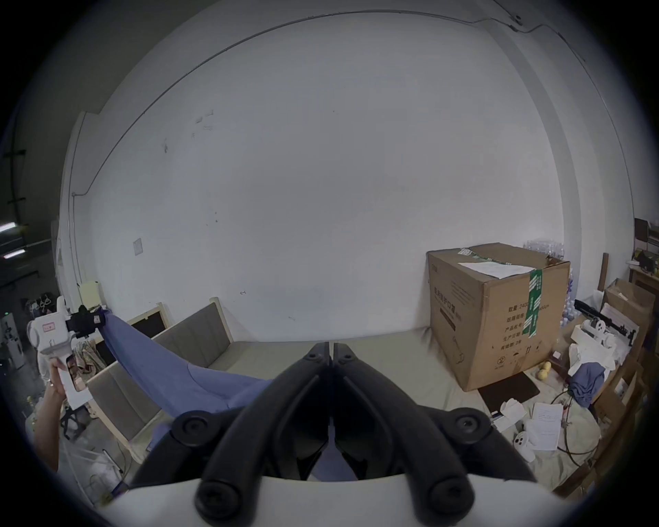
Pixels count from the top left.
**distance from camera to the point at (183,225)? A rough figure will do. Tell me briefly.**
Depth: 128 cm.

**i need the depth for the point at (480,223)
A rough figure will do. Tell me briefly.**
Looks like 97 cm.

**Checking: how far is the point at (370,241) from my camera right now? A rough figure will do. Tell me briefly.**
111 cm or so.

